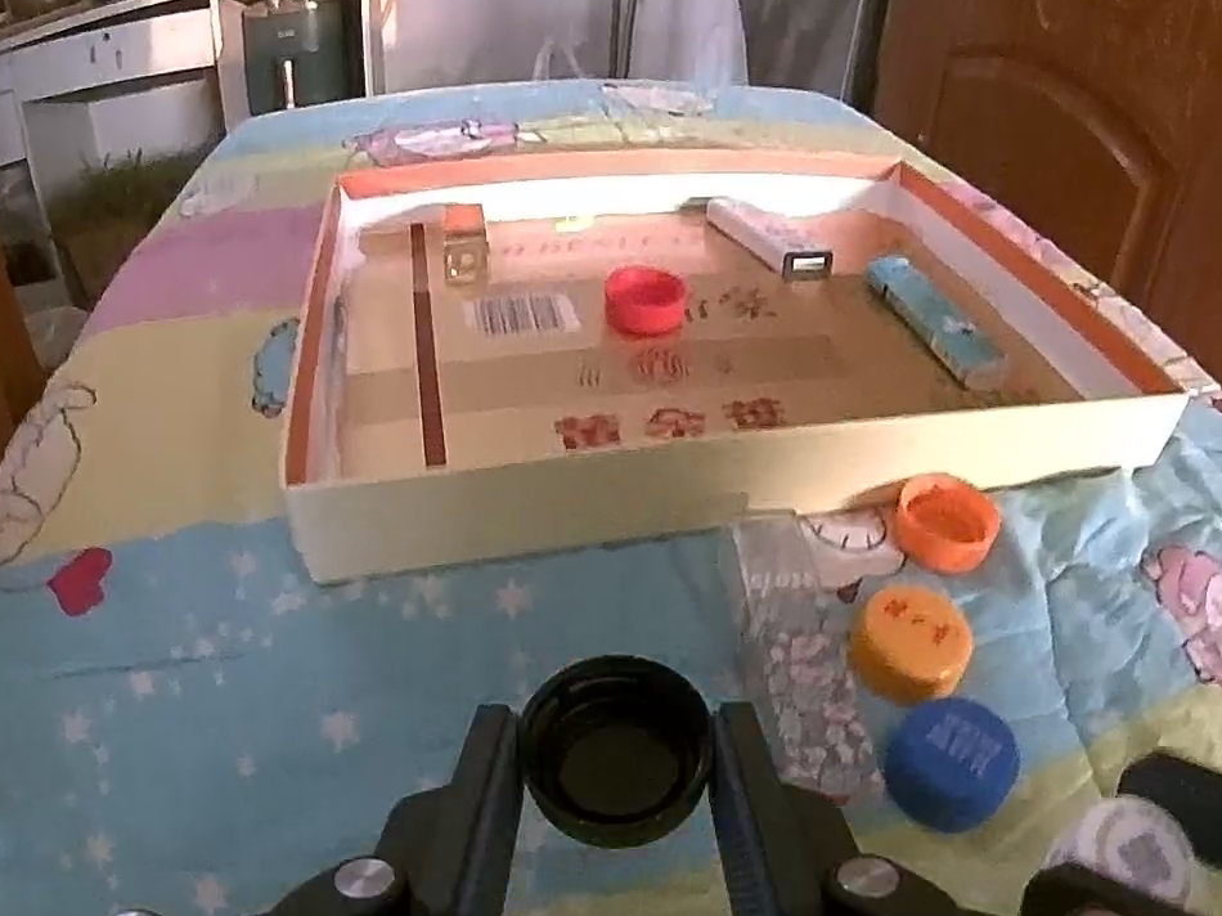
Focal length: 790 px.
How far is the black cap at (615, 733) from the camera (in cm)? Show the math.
Real size ≈ 3.1 cm
Edge pixels: (615, 655), (615, 849)
Apparent size = 849 - 655 = 194 px
Distance = focal length × real size / apparent size = 790 × 3.1 / 194 = 12.6 cm
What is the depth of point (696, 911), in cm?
14.1
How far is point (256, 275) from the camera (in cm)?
31.9
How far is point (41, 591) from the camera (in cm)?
18.2
